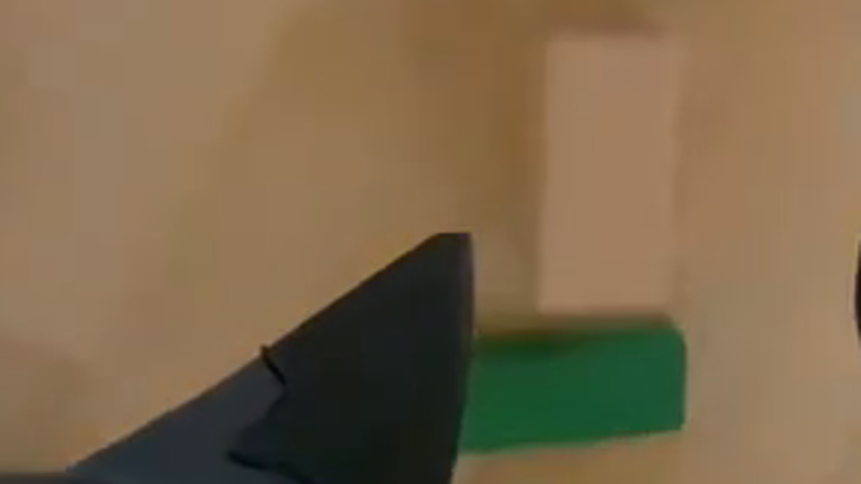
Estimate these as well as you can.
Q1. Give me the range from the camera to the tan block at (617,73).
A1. 24.4 cm

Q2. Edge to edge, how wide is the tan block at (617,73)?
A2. 3.6 cm

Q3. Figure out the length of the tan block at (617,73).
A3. 7.5 cm

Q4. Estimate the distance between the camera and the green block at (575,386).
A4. 25.9 cm

